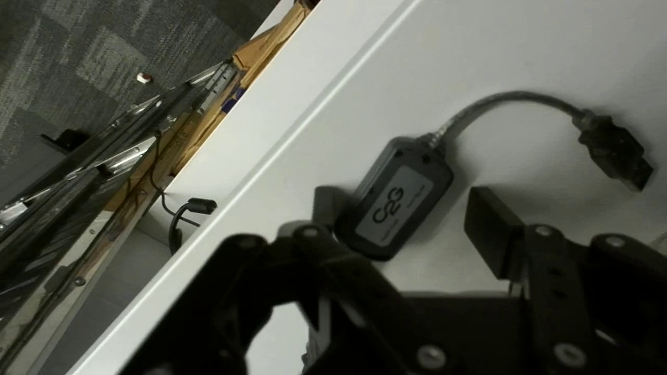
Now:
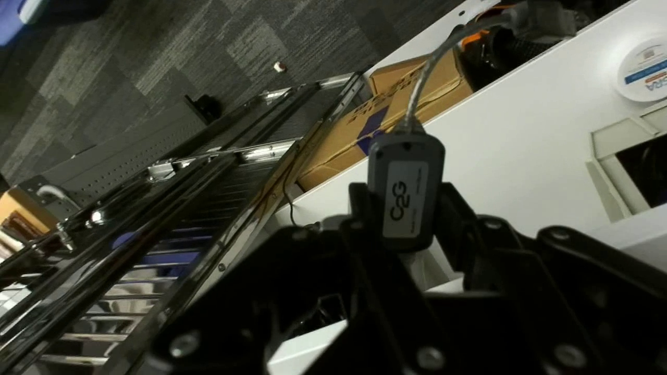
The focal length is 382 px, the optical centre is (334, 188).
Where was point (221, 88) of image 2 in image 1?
[84, 118]
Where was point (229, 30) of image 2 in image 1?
[71, 51]
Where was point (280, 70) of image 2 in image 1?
[145, 81]
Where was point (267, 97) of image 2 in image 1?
[137, 111]
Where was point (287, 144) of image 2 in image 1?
[153, 138]
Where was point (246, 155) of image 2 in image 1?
[111, 166]
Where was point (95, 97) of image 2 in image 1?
out of view
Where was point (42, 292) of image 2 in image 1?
out of view
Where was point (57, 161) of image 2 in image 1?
out of view
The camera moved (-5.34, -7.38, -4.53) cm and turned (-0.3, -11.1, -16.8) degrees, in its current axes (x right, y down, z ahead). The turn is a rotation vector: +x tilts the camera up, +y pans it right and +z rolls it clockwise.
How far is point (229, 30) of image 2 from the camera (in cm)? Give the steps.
In image 1: (71, 51)
Lens distortion: small
Without the rotation = (71, 51) rotated by (0.3, 11.1, 16.8) degrees = (211, 8)
Shift in y = 8 - 30 = -22 px
Pixels from centre = 8 - 188 = -180 px
Depth = (focal length · move down - pixels from centre · move ahead) / shift = (382 · (-7.38) - (-180) · (-4.53)) / (-22) = (-2819.16 - 815.4) / (-22) = -3634.56 / (-22) = 165.2 cm
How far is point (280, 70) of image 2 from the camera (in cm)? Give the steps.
In image 1: (145, 81)
Lens distortion: small
Without the rotation = (145, 81) rotated by (0.3, 11.1, 16.8) degrees = (265, 49)
Shift in y = 49 - 70 = -21 px
Pixels from centre = 49 - 188 = -139 px
Depth = (focal length · move down - pixels from centre · move ahead) / shift = (382 · (-7.38) - (-139) · (-4.53)) / (-21) = (-2819.16 - 629.67) / (-21) = -3448.83 / (-21) = 164.2 cm
